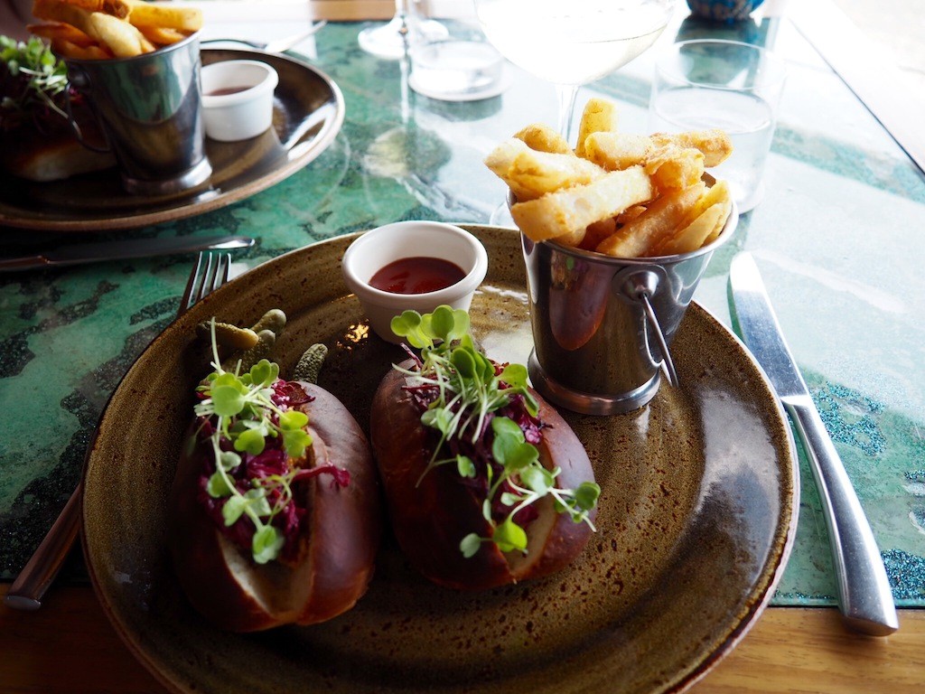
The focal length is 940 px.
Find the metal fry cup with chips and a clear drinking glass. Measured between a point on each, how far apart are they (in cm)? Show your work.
Metal fry cup with chips: pixel (608, 320), depth ≈ 38.7 cm
Clear drinking glass: pixel (722, 105), depth ≈ 55.8 cm
Difference in the image plane ≈ 16.2 cm
Depth difference = 55.8 − 38.7 = 17.1 cm
Total distance = √(difference in the image plane² + depth difference²) = √(16.2² + 17.1²) = 23.6 cm
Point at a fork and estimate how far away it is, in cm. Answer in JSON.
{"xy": [70, 511], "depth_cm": 36.5}
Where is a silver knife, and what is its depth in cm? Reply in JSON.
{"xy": [823, 461], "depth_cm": 38.2}
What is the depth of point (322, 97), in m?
0.626
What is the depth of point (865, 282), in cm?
48.9
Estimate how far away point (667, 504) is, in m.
0.366
